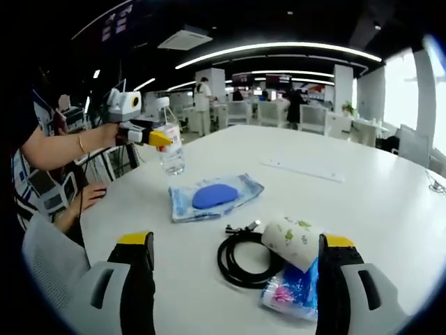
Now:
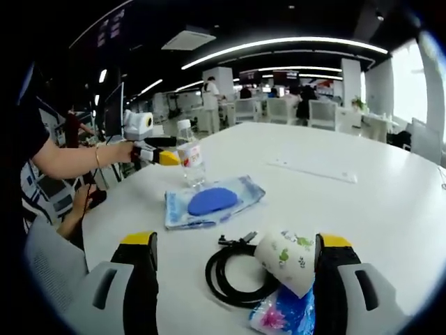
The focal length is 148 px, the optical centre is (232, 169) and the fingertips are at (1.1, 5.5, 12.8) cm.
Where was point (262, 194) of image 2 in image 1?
[260, 189]
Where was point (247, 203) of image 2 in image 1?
[248, 197]
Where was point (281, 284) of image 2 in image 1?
[286, 262]
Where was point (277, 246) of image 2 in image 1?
[281, 229]
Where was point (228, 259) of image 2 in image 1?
[236, 246]
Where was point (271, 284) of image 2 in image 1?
[276, 266]
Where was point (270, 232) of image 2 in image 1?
[274, 219]
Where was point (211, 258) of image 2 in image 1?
[220, 246]
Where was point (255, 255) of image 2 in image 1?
[262, 239]
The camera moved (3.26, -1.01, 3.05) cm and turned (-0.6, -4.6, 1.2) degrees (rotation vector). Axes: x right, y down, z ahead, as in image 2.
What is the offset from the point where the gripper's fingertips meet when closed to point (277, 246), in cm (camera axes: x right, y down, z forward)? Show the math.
Same point in image 1: (281, 229)
Lens distortion: significant, but it mostly cancels in the depth
With the camera's turn undone = (281, 229) rotated by (0.6, 4.6, -1.2) degrees = (296, 228)
Parallax in x = 296 - 277 = 19 px
Pixels from centre = 296 - 232 = 64 px
Depth = (focal length * move right - pixels from centre * move ahead) / parallax = (148 * 3.26 - 64 * 3.05) / 19 = (482.48 - 195.2) / 19 = 287.28 / 19 = 15.1 cm
Right of the camera: about 5.2 cm
Down from the camera: about 9.0 cm
Offset = (right, down, depth) - fingertips = (5.2, 9.0, 15.1) - (1.1, 5.5, 12.8) = (4.1, 3.5, 2.3) cm
Is that point where the fingertips would close? no
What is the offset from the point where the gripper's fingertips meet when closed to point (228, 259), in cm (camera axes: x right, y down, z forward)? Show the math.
Same point in image 1: (236, 246)
Lens distortion: significant, but it mostly cancels in the depth
With the camera's turn undone = (236, 246) rotated by (0.6, 4.6, -1.2) degrees = (249, 244)
Parallax in x = 249 - 228 = 21 px
Pixels from centre = 249 - 232 = 17 px
Depth = (focal length * move right - pixels from centre * move ahead) / parallax = (148 * 3.26 - 17 * 3.05) / 21 = (482.48 - 51.85) / 21 = 430.63 / 21 = 20.5 cm
Right of the camera: about -0.6 cm
Down from the camera: about 14.4 cm
Offset = (right, down, depth) - fingertips = (-0.6, 14.4, 20.5) - (1.1, 5.5, 12.8) = (-1.7, 8.9, 7.7) cm
Is that point where the fingertips would close? no
